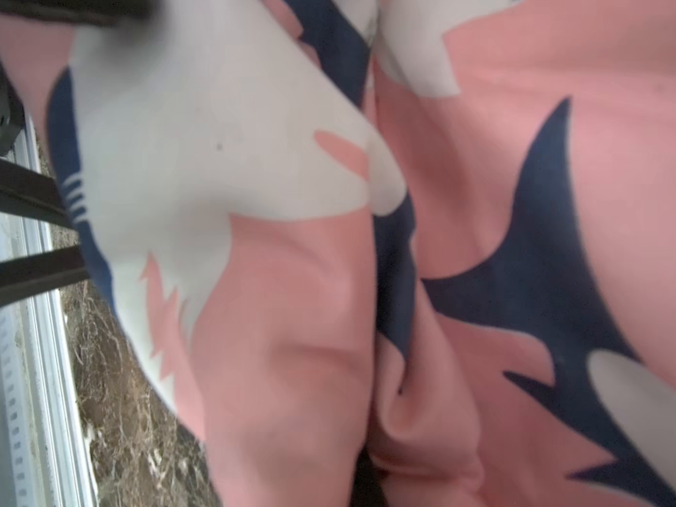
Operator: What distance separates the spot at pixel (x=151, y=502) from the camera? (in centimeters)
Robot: I'd estimate 16.2 cm.
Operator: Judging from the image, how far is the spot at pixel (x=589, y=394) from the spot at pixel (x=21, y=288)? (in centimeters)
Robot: Best guess: 13.3 cm.
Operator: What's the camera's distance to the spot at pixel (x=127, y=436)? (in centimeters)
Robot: It's about 17.2 cm away.
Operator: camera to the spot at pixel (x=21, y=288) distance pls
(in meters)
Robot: That's 0.072 m.
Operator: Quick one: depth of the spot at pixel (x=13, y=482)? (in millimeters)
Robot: Roughly 250 mm.
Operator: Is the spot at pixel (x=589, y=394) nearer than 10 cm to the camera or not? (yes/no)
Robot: yes
